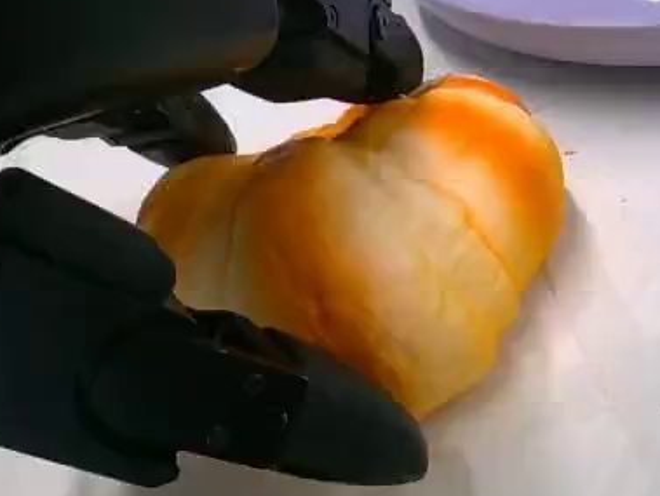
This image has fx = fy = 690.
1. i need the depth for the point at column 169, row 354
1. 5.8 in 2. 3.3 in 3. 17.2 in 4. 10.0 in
2
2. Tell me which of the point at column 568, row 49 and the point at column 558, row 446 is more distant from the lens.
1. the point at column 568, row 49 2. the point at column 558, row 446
1
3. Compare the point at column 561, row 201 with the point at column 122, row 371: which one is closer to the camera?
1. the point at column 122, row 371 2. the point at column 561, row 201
1
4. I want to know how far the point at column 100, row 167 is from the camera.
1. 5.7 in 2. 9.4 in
2
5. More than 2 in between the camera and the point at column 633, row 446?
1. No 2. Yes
2
